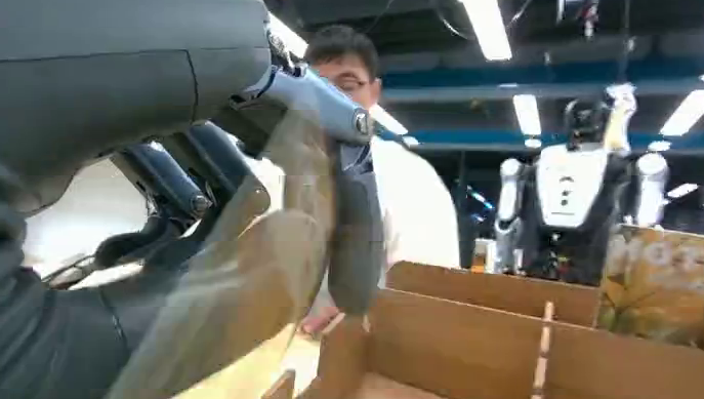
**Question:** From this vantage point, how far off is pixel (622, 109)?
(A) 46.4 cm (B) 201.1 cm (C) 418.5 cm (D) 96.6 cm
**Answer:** (B) 201.1 cm

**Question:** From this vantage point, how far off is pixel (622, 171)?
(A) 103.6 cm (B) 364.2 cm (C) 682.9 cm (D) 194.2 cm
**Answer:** (D) 194.2 cm

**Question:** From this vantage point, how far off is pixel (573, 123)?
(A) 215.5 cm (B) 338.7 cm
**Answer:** (A) 215.5 cm

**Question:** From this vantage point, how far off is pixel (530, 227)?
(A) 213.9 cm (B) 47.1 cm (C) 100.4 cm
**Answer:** (A) 213.9 cm

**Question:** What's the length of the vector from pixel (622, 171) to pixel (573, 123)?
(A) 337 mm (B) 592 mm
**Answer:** (A) 337 mm

